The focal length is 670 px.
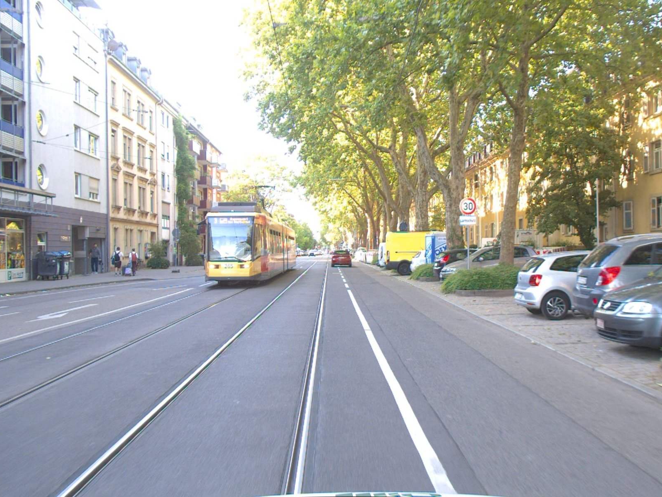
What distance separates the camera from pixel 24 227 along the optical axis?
34.4m

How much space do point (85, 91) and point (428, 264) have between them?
24780 millimetres

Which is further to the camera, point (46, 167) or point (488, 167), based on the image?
point (488, 167)

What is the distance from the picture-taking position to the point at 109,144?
4758cm

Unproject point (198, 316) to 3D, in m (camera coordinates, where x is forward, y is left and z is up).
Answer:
(15.88, 3.13, -1.52)

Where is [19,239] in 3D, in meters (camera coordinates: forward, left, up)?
(34.44, 15.79, 0.43)

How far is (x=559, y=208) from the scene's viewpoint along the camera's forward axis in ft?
126

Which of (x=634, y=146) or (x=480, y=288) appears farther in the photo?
(x=634, y=146)

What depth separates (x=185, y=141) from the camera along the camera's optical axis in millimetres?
68954

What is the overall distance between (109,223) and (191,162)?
2337 centimetres

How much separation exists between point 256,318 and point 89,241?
34495 mm

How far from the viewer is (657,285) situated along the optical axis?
958 cm

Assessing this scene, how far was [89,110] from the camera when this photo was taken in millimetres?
43609

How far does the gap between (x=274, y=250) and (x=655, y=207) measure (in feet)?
67.9

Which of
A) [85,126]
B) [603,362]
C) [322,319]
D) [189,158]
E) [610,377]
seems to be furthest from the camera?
[189,158]

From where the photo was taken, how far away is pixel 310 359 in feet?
30.7

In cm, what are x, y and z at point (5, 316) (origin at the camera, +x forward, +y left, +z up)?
(1727, 824, -165)

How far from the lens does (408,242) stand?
130ft

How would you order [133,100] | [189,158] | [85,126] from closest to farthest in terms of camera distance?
[85,126] < [133,100] < [189,158]

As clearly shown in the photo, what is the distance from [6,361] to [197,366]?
291cm

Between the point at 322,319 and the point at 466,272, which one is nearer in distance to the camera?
the point at 322,319

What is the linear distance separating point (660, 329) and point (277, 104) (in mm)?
35246

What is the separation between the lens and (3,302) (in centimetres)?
2293
